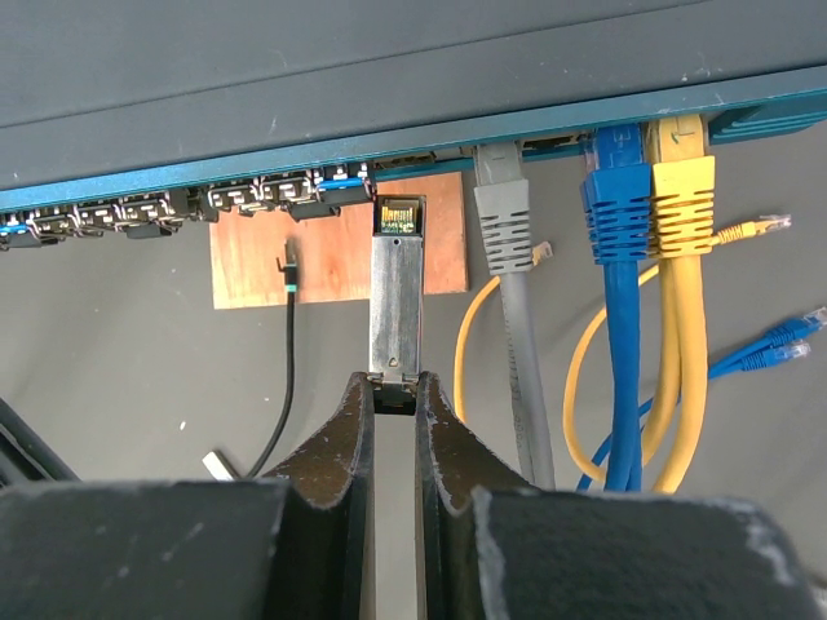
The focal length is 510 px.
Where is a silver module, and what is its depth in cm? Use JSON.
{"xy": [397, 297], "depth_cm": 13.1}
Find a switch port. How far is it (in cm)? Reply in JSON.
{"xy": [235, 199], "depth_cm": 13.2}
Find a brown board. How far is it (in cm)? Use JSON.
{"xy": [337, 265], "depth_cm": 41.8}
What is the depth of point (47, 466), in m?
0.505
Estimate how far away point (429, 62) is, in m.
0.111
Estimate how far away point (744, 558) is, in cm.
3.2
